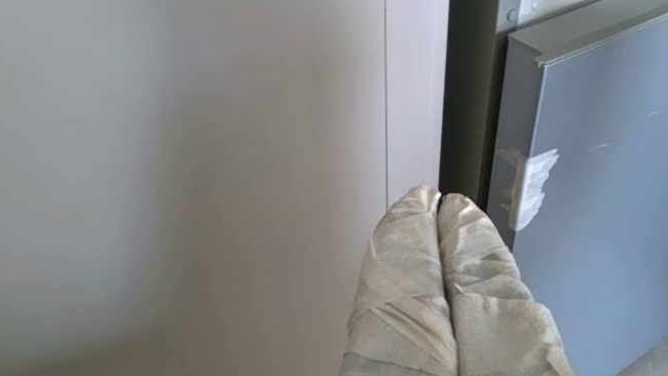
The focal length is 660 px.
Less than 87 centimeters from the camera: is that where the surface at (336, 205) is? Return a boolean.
true
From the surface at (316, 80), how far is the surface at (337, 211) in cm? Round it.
14 centimeters
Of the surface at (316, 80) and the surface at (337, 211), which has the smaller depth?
the surface at (316, 80)
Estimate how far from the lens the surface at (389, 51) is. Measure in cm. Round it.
56 centimeters
